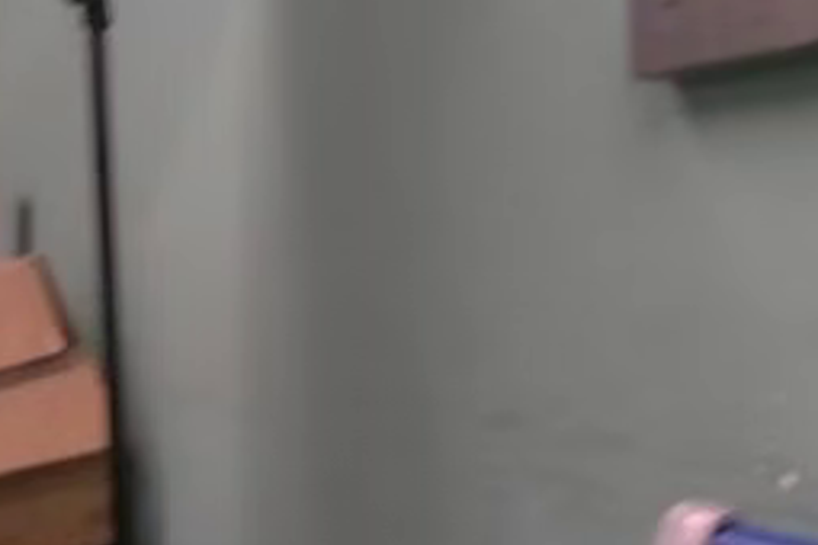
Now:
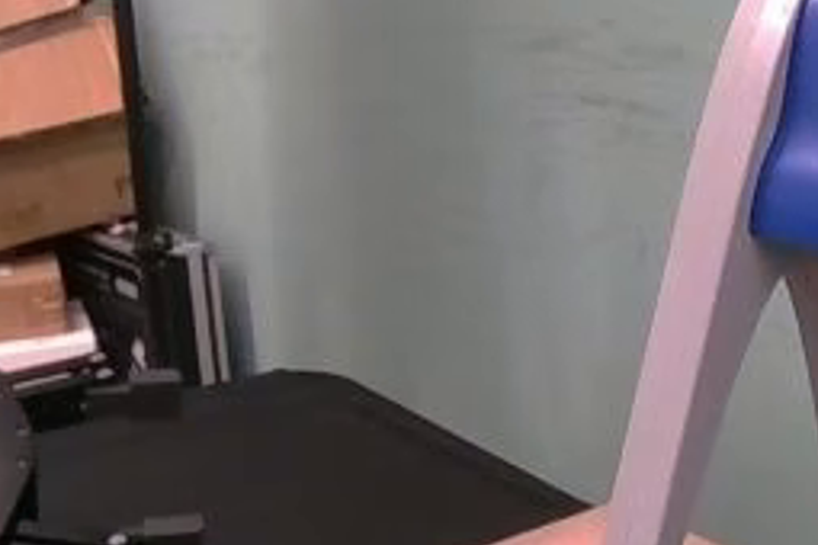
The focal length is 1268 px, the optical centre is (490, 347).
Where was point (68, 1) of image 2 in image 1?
[57, 346]
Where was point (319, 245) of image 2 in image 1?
out of view
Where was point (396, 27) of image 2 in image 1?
[366, 391]
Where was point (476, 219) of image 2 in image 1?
out of view
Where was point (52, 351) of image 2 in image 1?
out of view
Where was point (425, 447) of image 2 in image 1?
out of view
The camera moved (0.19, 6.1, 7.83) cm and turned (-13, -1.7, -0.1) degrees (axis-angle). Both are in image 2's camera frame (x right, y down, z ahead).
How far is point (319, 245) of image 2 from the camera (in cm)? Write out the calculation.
Same point in image 1: out of view, so can't triangulate
Estimated depth ≈ 153.9 cm
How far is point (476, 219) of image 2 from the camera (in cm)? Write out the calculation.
Same point in image 1: out of view, so can't triangulate
Estimated depth ≈ 122.1 cm
